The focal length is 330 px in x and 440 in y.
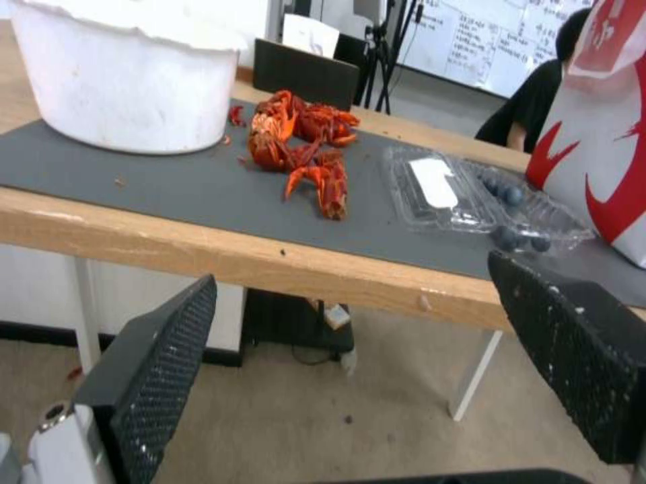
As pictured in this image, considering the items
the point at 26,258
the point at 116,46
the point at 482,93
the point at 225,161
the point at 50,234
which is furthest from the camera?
the point at 482,93

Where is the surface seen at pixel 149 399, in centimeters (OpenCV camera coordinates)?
(-4.1, 2.7, 7.6)

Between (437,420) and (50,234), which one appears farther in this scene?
(437,420)

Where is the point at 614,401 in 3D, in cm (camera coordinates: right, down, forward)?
(6.1, 2.4, 6.7)

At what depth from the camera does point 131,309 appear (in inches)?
42.71

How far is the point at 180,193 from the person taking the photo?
28.6cm

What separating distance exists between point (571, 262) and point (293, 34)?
636mm

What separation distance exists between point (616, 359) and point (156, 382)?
0.102m

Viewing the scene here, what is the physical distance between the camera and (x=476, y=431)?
1.216 m

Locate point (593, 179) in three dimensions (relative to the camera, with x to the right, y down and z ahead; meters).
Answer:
(0.411, -0.074, 0.491)

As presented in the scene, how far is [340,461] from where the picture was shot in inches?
39.64

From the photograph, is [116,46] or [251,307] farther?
[251,307]

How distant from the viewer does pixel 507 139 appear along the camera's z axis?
190.5 centimetres

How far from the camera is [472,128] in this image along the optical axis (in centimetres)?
313.4

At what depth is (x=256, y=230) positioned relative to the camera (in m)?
0.271

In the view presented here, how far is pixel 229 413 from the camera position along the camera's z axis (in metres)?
1.052

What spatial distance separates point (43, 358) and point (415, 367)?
4.463ft

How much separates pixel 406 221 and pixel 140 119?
0.273 metres

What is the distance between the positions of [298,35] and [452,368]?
1.213 m

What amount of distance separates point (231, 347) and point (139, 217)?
985 mm

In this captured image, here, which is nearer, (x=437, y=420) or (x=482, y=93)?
(x=437, y=420)

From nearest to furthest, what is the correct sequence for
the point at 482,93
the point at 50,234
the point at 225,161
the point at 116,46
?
the point at 50,234
the point at 116,46
the point at 225,161
the point at 482,93

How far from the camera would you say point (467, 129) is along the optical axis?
314.2cm
